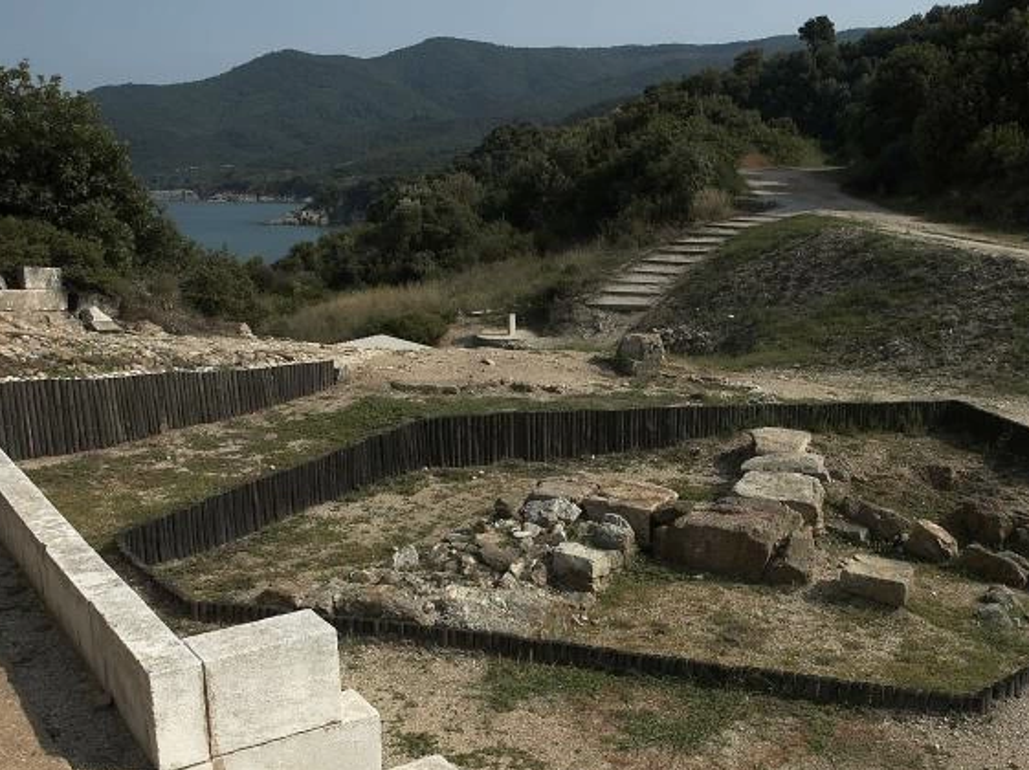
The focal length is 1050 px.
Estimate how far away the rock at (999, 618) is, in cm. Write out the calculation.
Edge pixels: (977, 618), (1018, 619)
True size ≈ 35.6 cm
Apparent size = √((1018 − 977)² + (619 − 618)²) = 41 px
Distance = focal length × true size / apparent size = 1050 × 35.6 / 41 = 911.7 cm
